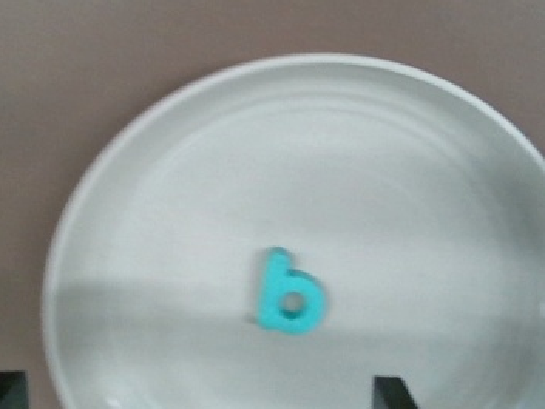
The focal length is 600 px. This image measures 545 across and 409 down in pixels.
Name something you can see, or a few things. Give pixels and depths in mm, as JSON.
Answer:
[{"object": "beige plate", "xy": [488, 187], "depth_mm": 223}]

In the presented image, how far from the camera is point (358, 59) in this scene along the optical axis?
197 mm

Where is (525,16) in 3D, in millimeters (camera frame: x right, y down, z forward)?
(92, -69, 217)

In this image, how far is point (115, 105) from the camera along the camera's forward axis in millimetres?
222

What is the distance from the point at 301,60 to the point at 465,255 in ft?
0.332

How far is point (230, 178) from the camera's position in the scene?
0.741 feet

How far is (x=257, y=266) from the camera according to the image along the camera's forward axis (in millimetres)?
235

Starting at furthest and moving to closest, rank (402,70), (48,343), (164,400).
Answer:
(164,400), (48,343), (402,70)

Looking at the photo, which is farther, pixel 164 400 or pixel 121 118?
pixel 164 400

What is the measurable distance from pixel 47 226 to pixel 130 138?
0.059 m

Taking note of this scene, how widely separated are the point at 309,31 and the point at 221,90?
0.136 feet

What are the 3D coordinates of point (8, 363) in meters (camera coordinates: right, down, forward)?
(-0.111, 0.067, 0.248)

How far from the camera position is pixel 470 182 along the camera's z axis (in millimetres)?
225

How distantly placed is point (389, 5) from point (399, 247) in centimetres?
9.1

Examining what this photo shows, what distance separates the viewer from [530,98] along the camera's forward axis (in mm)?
224

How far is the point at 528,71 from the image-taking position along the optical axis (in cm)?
22.2

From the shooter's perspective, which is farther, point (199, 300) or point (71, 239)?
point (199, 300)

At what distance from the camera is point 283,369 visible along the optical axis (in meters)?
0.247
